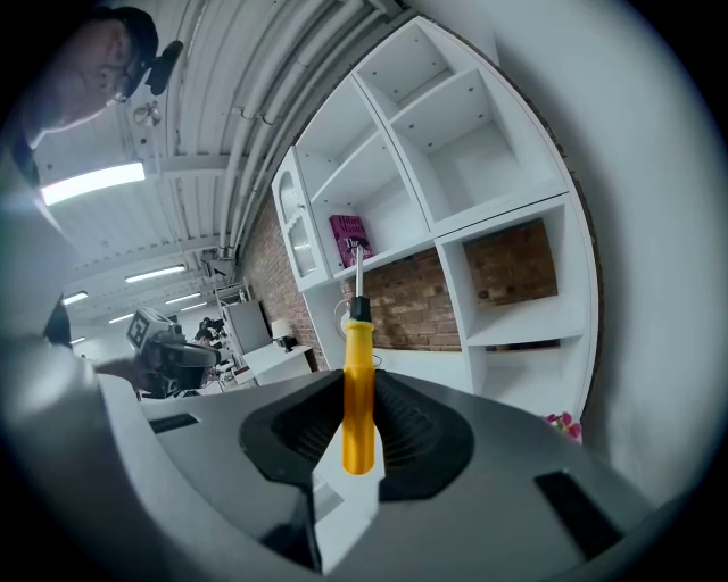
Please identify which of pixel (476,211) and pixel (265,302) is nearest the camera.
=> Pixel (476,211).
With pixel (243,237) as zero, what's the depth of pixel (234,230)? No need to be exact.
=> -0.5 metres.
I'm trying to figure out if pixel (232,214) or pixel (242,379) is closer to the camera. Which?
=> Pixel (242,379).
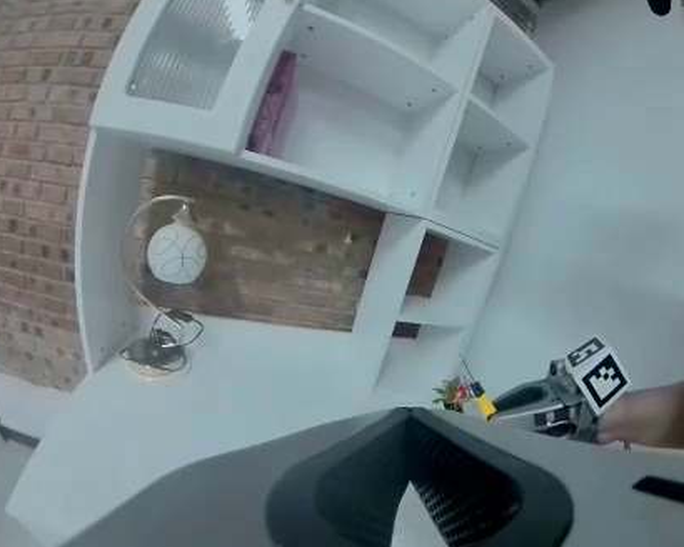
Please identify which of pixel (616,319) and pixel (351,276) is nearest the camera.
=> Pixel (616,319).
